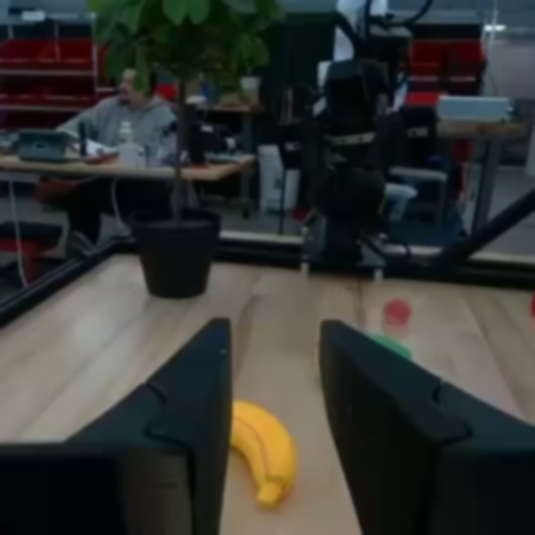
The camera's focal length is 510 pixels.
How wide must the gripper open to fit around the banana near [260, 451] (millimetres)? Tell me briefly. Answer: A grasp on the banana near [260, 451] requires a jaw opening of about 36 millimeters.
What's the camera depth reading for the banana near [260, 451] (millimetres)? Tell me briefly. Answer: The z-distance from the camera to the banana near [260, 451] is 338 millimeters.
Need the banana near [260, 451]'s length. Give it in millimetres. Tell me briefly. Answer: End to end, the banana near [260, 451] spans about 77 millimeters.
